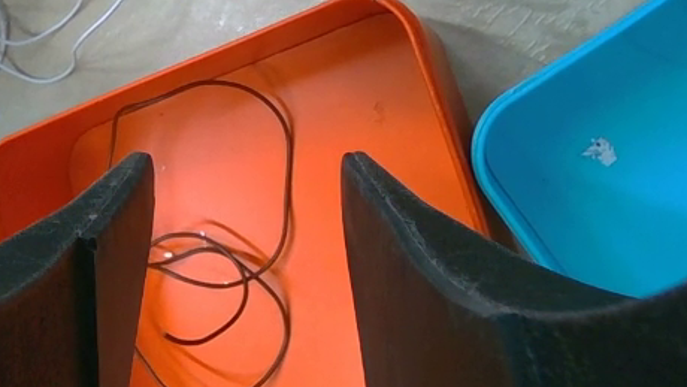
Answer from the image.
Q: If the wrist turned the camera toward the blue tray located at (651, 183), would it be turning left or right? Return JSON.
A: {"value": "right"}
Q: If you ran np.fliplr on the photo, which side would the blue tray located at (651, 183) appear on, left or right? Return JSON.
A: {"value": "left"}
